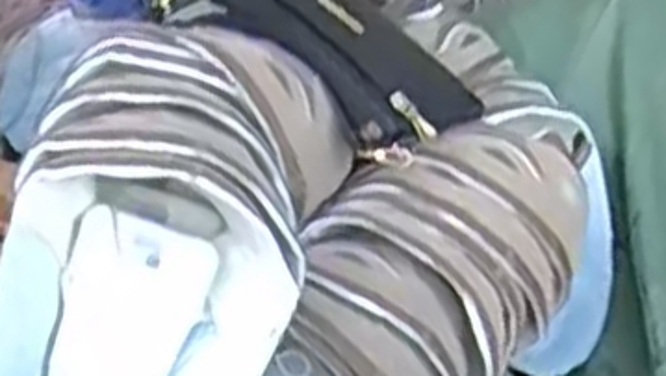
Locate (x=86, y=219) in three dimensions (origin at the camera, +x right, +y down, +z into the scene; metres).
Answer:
(-0.157, 0.020, 0.789)

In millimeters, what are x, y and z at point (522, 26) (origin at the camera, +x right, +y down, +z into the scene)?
(175, -150, 1173)

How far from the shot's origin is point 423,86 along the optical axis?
0.903 metres

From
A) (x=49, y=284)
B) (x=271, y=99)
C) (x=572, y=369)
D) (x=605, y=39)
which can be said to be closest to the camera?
(x=49, y=284)

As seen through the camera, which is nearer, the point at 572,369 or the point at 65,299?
the point at 65,299

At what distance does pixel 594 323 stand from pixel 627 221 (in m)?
0.088

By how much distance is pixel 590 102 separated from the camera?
1103 mm

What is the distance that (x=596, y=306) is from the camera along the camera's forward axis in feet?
3.378

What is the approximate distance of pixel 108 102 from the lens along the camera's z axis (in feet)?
2.637

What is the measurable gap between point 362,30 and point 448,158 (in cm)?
11.5

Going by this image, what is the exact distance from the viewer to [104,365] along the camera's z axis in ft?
2.517

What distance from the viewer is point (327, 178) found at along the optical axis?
87.8cm

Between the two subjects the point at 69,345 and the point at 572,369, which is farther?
the point at 572,369

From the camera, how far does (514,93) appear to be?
1025 millimetres

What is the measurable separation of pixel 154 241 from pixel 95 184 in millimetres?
54

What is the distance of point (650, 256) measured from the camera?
98.9 centimetres

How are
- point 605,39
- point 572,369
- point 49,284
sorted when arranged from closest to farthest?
point 49,284
point 572,369
point 605,39

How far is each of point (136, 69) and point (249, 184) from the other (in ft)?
0.376

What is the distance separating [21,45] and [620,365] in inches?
21.20

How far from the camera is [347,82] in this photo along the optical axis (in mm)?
880

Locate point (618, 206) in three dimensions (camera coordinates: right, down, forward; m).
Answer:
(0.234, 0.015, 1.035)

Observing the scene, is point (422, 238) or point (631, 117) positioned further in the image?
point (631, 117)

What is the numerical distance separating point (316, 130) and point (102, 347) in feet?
0.685
